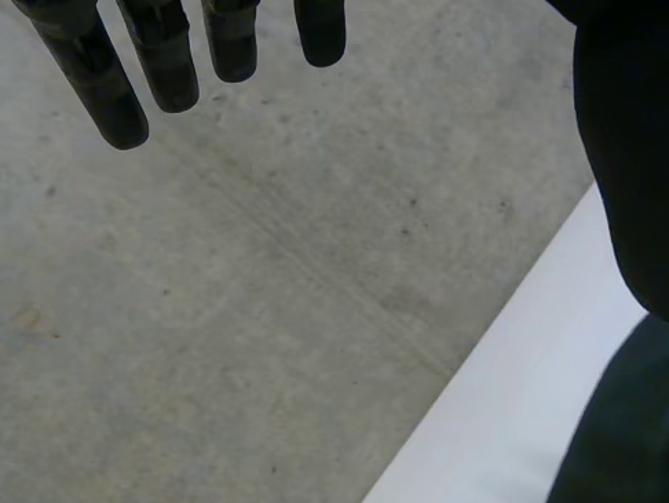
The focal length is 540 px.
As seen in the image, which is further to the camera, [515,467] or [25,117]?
[25,117]

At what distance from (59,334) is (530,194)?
1.917 feet

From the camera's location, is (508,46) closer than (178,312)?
No

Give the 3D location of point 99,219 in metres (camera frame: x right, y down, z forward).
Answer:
(-0.263, -0.035, 0.607)

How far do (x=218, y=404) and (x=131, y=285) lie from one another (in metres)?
0.16

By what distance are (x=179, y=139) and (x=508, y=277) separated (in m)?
0.43

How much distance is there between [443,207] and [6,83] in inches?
20.89

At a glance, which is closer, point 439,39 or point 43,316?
point 43,316

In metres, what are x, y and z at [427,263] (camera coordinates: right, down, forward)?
(0.113, 0.015, 0.659)

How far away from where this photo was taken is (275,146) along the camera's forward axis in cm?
65.5

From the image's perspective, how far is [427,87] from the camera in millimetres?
701

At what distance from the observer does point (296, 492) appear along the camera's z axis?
587 mm

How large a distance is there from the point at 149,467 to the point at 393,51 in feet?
1.89

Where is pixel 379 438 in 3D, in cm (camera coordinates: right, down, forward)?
(5.1, 21.5, 61.2)

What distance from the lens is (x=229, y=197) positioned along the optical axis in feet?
2.08

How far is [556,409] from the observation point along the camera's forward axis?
15.16 inches

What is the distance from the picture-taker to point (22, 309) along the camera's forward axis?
22.69 inches

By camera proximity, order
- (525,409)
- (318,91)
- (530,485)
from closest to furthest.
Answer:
(530,485) → (525,409) → (318,91)

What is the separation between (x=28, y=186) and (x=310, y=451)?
43.1 cm

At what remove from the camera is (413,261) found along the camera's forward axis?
65.7 centimetres

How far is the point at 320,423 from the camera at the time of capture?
0.60 meters

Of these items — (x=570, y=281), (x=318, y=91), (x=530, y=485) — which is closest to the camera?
(x=530, y=485)

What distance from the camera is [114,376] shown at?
57.9 cm
